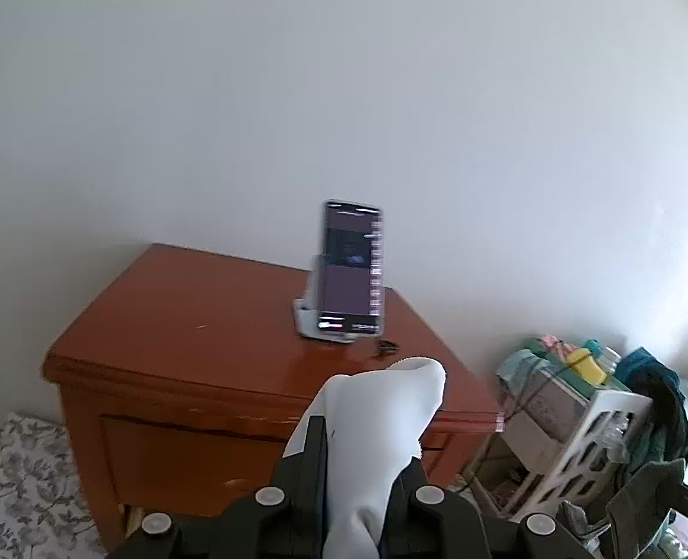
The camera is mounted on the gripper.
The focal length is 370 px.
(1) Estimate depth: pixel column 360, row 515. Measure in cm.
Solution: About 7.0 cm
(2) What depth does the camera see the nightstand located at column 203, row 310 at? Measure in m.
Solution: About 0.411 m
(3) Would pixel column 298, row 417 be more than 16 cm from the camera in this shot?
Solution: Yep
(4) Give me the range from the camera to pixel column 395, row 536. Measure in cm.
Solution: About 6.1 cm
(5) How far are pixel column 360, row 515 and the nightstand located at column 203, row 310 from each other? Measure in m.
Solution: About 0.382 m
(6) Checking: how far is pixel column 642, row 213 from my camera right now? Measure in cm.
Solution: About 84.4 cm
